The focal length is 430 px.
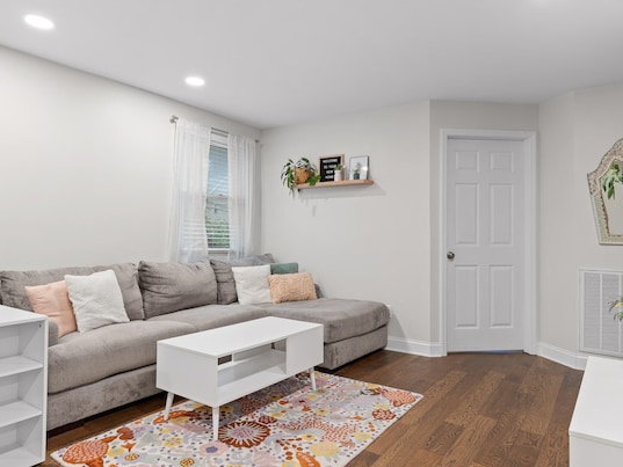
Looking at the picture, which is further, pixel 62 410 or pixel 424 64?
pixel 424 64

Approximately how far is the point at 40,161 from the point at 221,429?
2.33 meters

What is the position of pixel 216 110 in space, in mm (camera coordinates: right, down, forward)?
(-999, -1288, 4428)

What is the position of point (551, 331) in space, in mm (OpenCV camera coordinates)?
(2208, 908, 3999)

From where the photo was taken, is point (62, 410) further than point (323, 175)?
No

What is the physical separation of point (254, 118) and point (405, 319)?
2.69 meters

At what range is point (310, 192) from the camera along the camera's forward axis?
4833mm

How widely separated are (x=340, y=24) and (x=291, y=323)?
2.04 metres

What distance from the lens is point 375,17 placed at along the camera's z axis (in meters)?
2.57

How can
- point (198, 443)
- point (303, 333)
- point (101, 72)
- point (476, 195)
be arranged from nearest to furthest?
point (198, 443)
point (303, 333)
point (101, 72)
point (476, 195)

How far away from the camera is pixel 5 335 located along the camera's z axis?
6.88 ft

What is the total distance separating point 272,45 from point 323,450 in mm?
2560

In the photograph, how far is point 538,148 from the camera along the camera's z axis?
13.7ft

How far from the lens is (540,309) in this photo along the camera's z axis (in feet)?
13.5

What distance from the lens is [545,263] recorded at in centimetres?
409

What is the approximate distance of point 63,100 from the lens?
3236 millimetres

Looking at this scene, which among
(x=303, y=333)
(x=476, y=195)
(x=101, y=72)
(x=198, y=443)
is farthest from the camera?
(x=476, y=195)

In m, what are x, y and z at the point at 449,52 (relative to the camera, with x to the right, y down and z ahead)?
(0.98, -1.29, 3.06)

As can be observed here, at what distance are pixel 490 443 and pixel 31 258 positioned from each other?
127 inches

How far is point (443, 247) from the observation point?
163 inches

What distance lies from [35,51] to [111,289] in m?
1.79

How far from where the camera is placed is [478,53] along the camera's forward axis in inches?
121

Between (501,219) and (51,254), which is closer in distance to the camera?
(51,254)
